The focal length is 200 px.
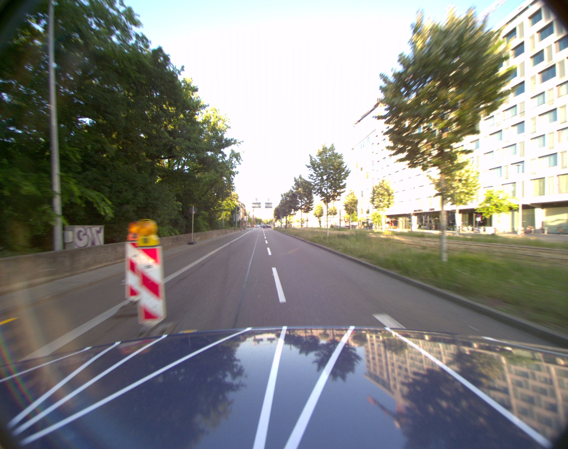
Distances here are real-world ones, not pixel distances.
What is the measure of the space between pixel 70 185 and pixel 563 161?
45.2 meters

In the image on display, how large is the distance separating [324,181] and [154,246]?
12075 mm

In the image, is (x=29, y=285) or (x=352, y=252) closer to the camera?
(x=29, y=285)

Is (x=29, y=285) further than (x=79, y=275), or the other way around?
(x=79, y=275)

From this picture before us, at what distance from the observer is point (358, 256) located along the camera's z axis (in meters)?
8.32

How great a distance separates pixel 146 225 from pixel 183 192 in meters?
7.30

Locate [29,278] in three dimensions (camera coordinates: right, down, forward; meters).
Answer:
(-6.23, 1.26, 4.87)

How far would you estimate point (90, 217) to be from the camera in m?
8.88

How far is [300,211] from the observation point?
83.5 feet

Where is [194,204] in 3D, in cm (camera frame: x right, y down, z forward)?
(-871, -210, 1922)

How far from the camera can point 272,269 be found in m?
7.33

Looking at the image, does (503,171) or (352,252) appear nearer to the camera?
(352,252)

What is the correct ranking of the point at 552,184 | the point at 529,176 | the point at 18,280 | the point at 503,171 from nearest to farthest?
the point at 18,280, the point at 552,184, the point at 529,176, the point at 503,171

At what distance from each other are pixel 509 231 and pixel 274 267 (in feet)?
141

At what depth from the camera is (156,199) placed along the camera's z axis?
33.8 feet

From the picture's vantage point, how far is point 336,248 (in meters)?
10.9

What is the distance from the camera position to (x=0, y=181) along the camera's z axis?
17.5 feet

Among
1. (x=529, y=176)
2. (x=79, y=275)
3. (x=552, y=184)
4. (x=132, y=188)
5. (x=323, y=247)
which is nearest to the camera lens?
(x=79, y=275)

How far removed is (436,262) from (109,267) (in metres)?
11.2

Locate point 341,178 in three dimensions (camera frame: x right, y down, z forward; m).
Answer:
(4.24, -3.67, 15.07)

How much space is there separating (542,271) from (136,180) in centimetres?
1515

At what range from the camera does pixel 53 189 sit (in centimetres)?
607

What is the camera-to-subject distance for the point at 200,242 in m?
17.9
